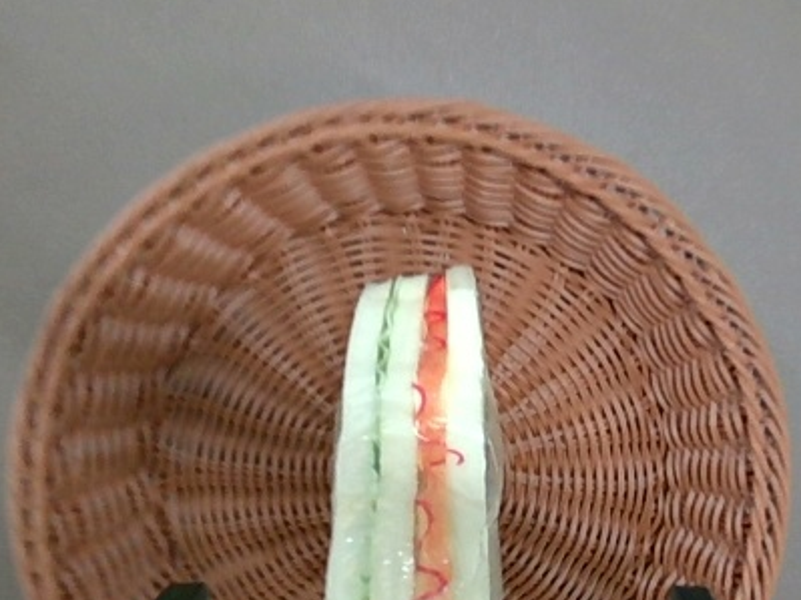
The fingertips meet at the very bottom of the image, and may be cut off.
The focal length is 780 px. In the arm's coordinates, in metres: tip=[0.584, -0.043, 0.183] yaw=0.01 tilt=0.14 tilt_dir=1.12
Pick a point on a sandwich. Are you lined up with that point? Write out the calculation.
Sandwich: at (412, 478)
Going straight down, the gripper lands at: (447, 511)
Error right in the image: about -0.011 m
Error up in the image: about 0.009 m
Image right, in the arm's axes = (cos(yaw), sin(yaw)) = (cos(0.01), sin(0.01)) = (1.000, 0.010)
Image up, in the arm's axes = (-sin(yaw), cos(yaw)) = (-0.010, 1.000)
Move = error right * image right + error up * image up = -0.011 * (1.000, 0.010) + 0.009 * (-0.010, 1.000) = (-0.011, 0.009) m
Goal = tip + move = (0.584, -0.043) + (-0.011, 0.009) = (0.573, -0.034) m
Length of the move = sqrt((-0.011)^2 + 0.009^2) = 0.014 m
Lined up (within 0.02 m)? 0.014 < 0.02, so yes
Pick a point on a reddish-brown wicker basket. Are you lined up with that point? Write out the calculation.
Reddish-brown wicker basket: at (159, 440)
Going straight down, the gripper lands at: (447, 511)
Error right in the image: about -0.122 m
Error up in the image: about 0.008 m
Image right, in the arm's axes = (cos(yaw), sin(yaw)) = (cos(0.01), sin(0.01)) = (1.000, 0.010)
Image up, in the arm's axes = (-sin(yaw), cos(yaw)) = (-0.010, 1.000)
Move = error right * image right + error up * image up = -0.122 * (1.000, 0.010) + 0.008 * (-0.010, 1.000) = (-0.122, 0.007) m
Goal = tip + move = (0.584, -0.043) + (-0.122, 0.007) = (0.462, -0.036) m
Length of the move = sqrt((-0.122)^2 + 0.007^2) = 0.122 m
Lined up (within 0.02 m)? 0.122 >= 0.02, so no
